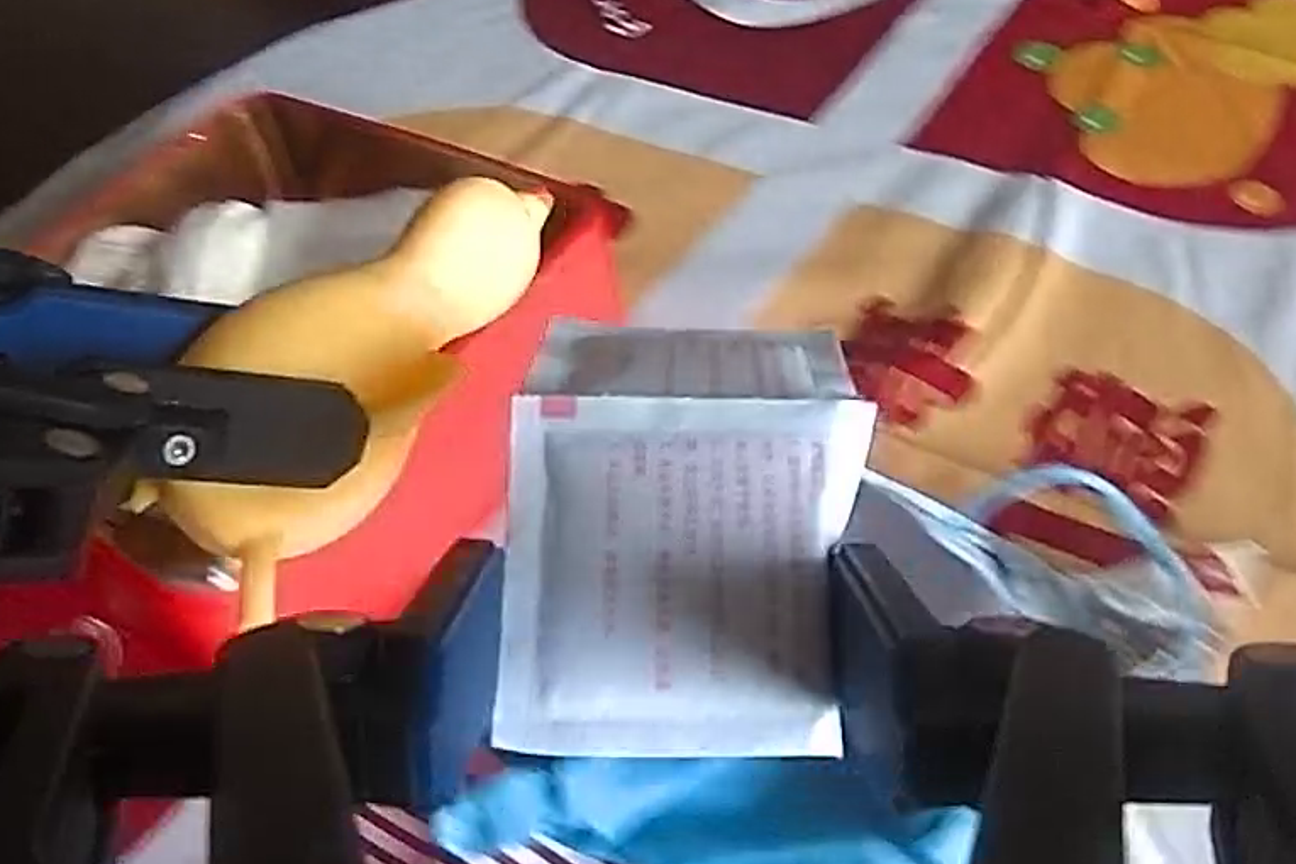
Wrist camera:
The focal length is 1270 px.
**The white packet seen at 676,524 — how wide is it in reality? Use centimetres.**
4

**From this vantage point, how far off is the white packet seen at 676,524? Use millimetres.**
143

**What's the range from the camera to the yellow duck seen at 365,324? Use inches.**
9

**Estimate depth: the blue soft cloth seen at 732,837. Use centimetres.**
28

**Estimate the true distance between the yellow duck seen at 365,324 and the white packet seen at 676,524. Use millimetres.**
104

